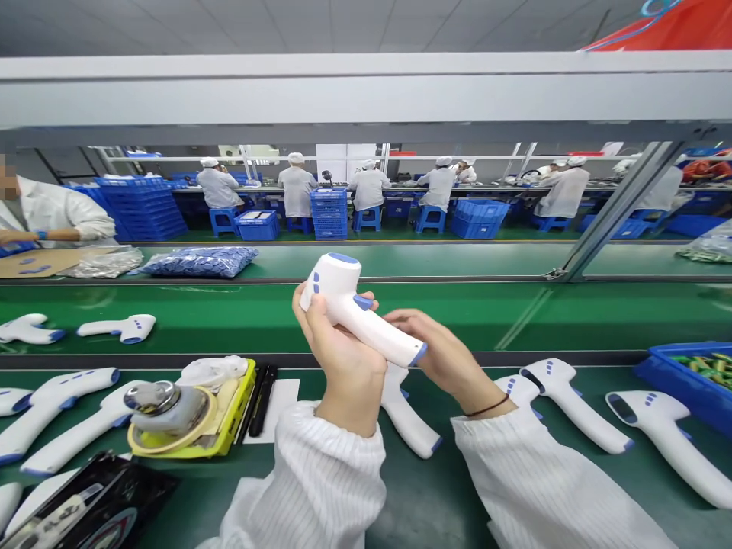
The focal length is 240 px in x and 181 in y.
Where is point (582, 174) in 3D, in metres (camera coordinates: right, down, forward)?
(3.340, -2.056, 4.121)

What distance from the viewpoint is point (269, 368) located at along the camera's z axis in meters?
0.394

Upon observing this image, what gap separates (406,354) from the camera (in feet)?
0.695

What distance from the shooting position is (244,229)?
132.55 inches

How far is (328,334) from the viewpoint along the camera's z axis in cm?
19.8

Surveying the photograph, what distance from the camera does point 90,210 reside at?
1.012 metres

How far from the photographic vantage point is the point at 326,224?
316.3 centimetres

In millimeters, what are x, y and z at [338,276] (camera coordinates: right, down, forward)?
(-25, 3, 213)

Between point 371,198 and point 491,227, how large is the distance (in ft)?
6.020

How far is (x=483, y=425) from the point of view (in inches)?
9.32

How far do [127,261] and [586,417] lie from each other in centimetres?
137.3

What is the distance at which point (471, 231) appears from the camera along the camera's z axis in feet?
12.231

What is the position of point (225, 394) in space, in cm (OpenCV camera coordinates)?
(-19.7, 22.5, 30.8)

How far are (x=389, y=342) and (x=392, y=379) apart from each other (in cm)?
21.3

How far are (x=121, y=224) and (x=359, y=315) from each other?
183.54 inches

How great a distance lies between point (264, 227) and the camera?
10.463 ft
